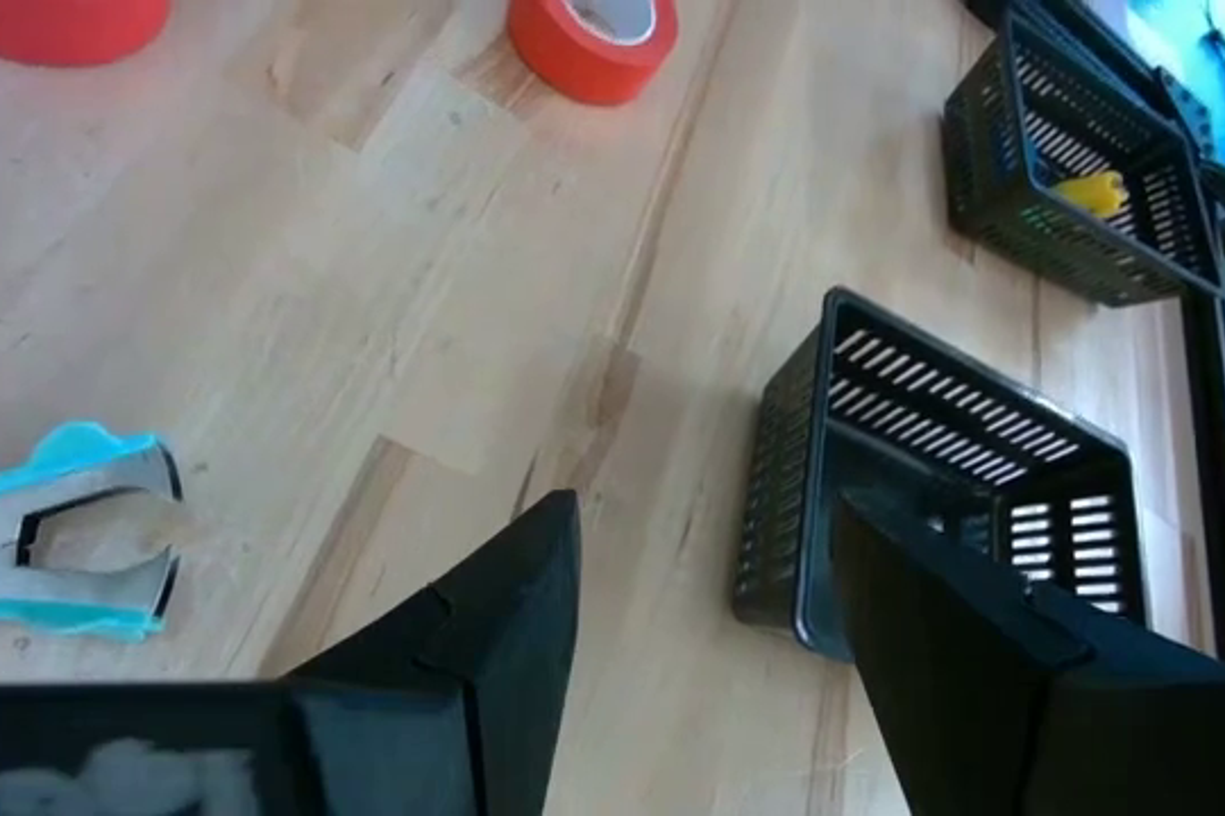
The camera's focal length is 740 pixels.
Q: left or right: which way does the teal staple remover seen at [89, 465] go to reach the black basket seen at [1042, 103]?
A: right
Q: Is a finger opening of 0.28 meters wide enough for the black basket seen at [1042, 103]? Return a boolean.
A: true
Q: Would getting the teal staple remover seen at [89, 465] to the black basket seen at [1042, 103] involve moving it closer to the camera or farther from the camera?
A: farther
